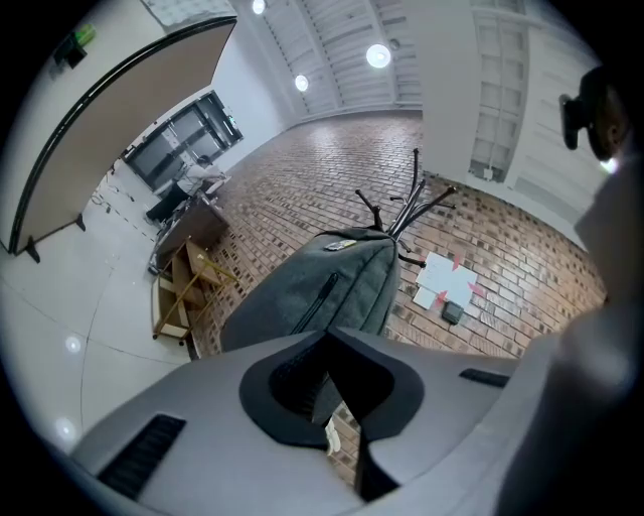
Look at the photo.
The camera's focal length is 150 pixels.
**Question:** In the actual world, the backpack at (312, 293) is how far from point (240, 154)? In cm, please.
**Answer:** About 512.0 centimeters, straight-line.

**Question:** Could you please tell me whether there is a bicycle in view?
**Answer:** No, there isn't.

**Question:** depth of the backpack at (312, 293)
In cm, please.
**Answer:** I'd estimate 23.4 centimeters.

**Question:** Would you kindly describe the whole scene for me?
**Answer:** The view is strongly curved by a fisheye lens, with a grey and black gripper across the bottom and a dark grey backpack just beyond it. Behind the bag are a black stand with several arms, a brick-patterned surface and some white sheets with red marks. To the left are a shiny pale floor, a small gold-framed shelf or cart and a cluttered desk, and round lights shine from a white ceiling.

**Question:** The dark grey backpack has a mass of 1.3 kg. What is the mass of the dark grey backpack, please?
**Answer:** The dark grey backpack has a mass of 1.3 kg.

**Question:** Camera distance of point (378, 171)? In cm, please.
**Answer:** It's about 128.2 centimeters away.

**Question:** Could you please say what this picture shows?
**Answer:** A wide-angle view past a grey gripper shows a dark grey backpack in front of a black stand with several arms, in a room with a brick-patterned surface.

